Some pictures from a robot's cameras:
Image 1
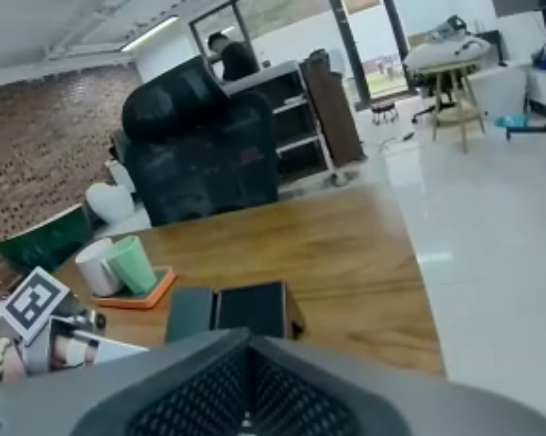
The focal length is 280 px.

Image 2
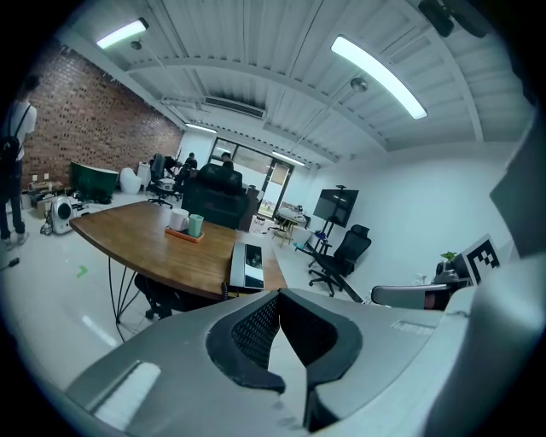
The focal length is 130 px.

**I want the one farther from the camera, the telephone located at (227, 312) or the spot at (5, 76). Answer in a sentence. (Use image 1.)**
The spot at (5, 76) is further away.

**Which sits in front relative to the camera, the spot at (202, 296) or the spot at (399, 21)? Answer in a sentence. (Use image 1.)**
The spot at (202, 296) is closer to the camera.

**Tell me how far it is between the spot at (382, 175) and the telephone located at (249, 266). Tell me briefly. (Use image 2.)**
Roughly 260 cm in a straight line.

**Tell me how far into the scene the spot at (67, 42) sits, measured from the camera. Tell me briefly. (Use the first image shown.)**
Somewhere near 278 cm.

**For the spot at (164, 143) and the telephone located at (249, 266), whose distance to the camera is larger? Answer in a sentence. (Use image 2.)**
The spot at (164, 143) is farther.

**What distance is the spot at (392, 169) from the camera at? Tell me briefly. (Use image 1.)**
Maybe 220 cm.

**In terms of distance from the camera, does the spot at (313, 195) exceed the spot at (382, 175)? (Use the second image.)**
Yes

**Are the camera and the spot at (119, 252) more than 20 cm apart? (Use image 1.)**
Yes

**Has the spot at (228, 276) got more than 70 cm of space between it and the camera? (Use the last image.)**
No

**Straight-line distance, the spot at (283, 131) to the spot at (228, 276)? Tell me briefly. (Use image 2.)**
Somewhere around 364 cm.

